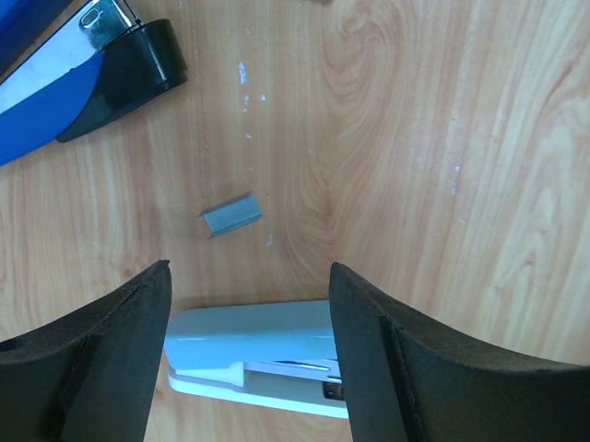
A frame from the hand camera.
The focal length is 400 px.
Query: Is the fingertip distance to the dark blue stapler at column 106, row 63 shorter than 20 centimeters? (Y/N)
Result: Y
